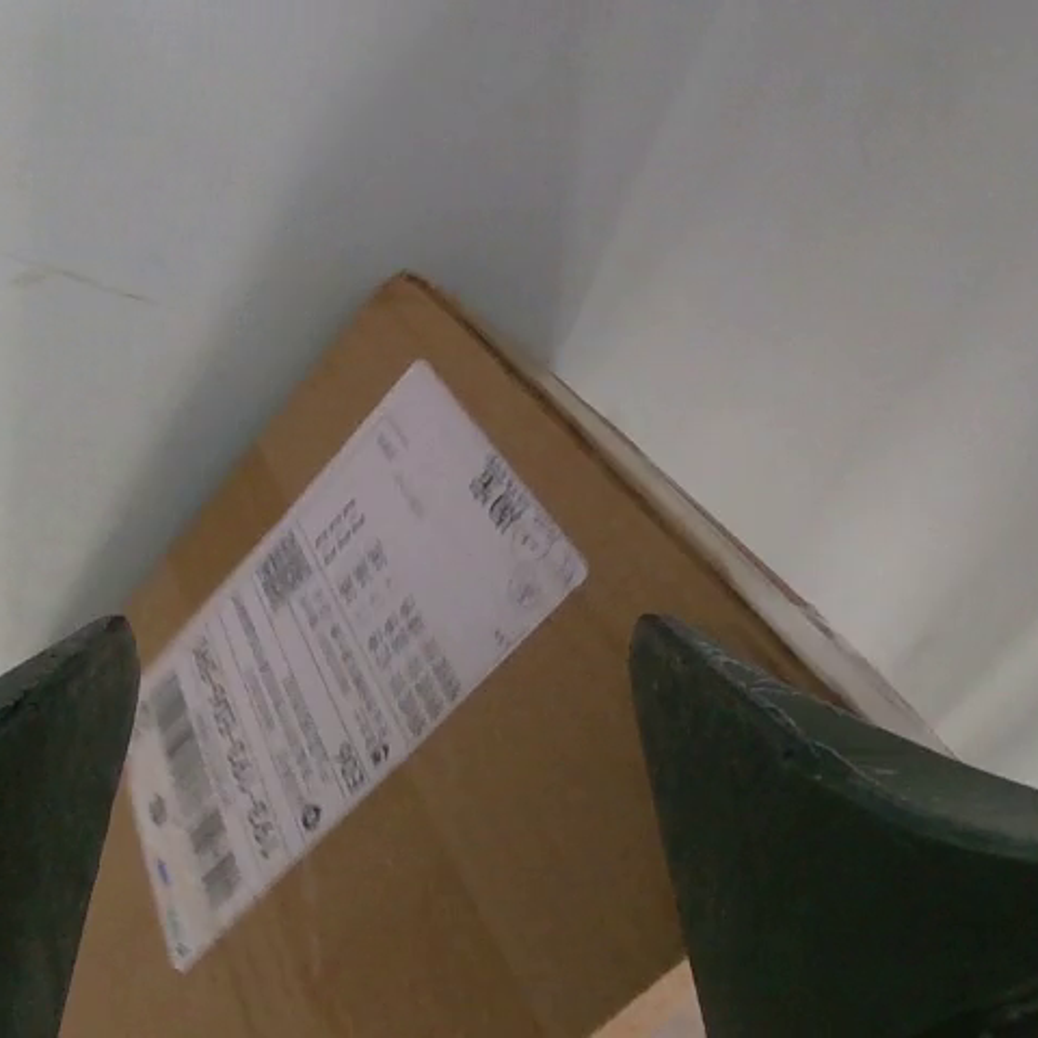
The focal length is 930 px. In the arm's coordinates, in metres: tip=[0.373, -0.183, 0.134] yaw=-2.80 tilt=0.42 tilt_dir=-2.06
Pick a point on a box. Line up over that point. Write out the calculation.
Box: at (470, 917)
Spot straight below the gripper: (239, 335)
Offset right in the image ≈ 0.005 m
Offset up in the image ≈ -0.039 m
Image right, in the arm's axes = (cos(yaw), sin(yaw)) = (cos(-2.80), sin(-2.80)) = (-0.942, -0.335)
Image up, in the arm's axes = (-sin(yaw), cos(yaw)) = (0.335, -0.942)
Move = offset right × image right + offset up × image up = 0.005 × (-0.942, -0.335) + (-0.039) × (0.335, -0.942) = (-0.018, 0.035) m
Target = tip + move = (0.373, -0.183) + (-0.018, 0.035) = (0.355, -0.148) m
Distance to move = √((-0.018)² + 0.035²) = 0.039 m
Already lined up (within 0.02 m)? 0.039 ≥ 0.02, so no
